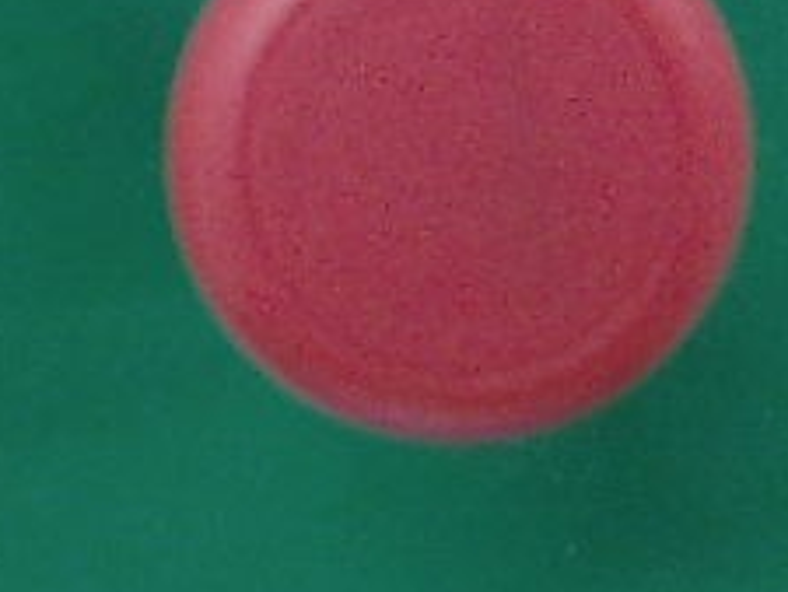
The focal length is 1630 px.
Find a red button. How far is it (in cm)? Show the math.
Pixel: (460, 127)
Endpoints: (169, 152), (751, 152)
Size in the image = 751 - 169 = 582 px
True size ≈ 5.8 cm
Distance from the camera = focal length × true size / size in the image = 1630 × 5.8 / 582 = 16.2 cm
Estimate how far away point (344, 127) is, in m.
0.15
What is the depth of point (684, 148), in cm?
15.5
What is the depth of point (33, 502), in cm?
18.1
